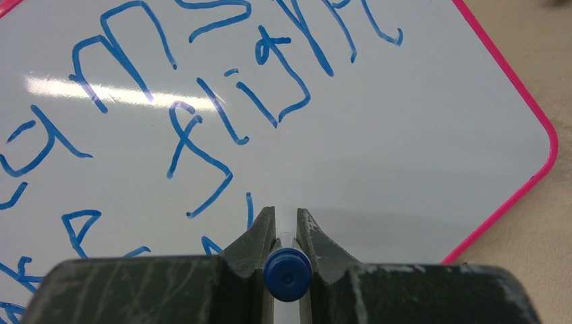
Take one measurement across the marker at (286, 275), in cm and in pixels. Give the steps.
Real size ≈ 1.5 cm
Edge pixels: (275, 298), (300, 247)
Size in pixels = √((300 − 275)² + (298 − 247)²) = 57 px
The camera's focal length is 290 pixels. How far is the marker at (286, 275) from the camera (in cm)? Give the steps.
Depth = focal length × real size ÷ size in pixels = 290 × 1.5 ÷ 57 = 7.6 cm
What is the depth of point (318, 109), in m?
0.18
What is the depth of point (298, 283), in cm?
7.8
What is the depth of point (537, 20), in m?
0.29
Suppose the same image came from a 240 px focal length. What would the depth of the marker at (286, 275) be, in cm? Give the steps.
Depth = focal length × real size ÷ size in pixels = 240 × 1.5 ÷ 57 = 6.3 cm
